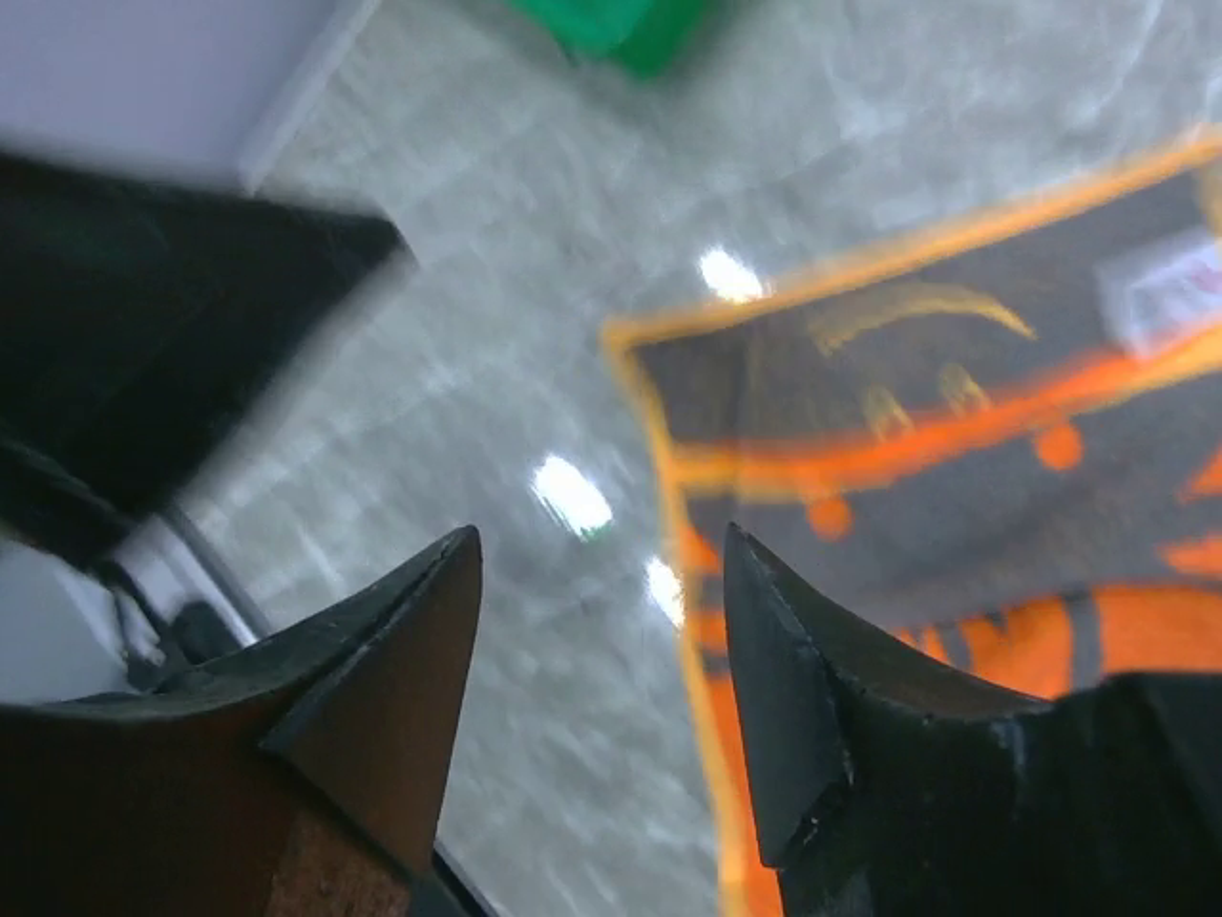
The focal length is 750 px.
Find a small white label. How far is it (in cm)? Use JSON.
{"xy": [1165, 297], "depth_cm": 28.9}
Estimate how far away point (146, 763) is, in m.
0.048
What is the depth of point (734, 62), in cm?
35.4
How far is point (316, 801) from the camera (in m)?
0.071
